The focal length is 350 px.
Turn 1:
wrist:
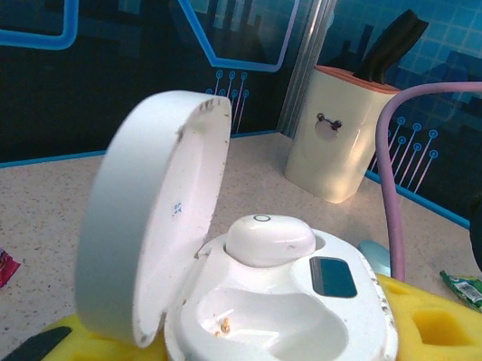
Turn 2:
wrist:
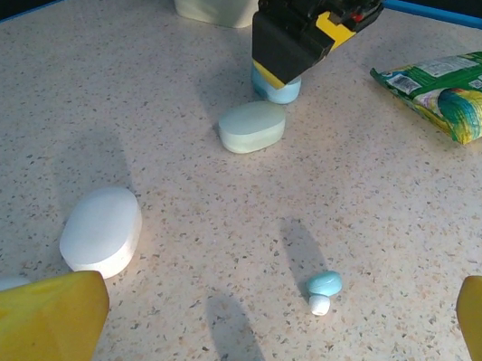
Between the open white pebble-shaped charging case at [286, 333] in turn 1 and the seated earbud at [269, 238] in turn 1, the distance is 2.2 cm.
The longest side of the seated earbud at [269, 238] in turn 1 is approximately 2.0 cm.
